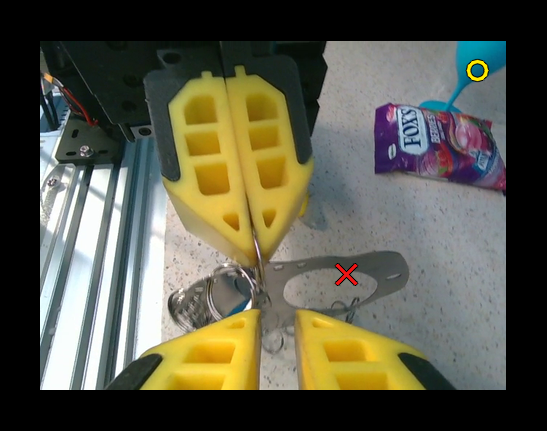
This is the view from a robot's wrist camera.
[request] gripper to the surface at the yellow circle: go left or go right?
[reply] right
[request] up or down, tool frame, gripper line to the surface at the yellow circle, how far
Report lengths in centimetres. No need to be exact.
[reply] 8 centimetres up
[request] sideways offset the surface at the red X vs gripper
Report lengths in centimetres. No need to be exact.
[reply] 7 centimetres to the right
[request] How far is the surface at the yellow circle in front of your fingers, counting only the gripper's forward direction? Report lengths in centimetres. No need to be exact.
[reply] ~33 centimetres
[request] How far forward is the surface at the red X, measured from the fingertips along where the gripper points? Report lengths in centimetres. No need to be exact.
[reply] ~16 centimetres
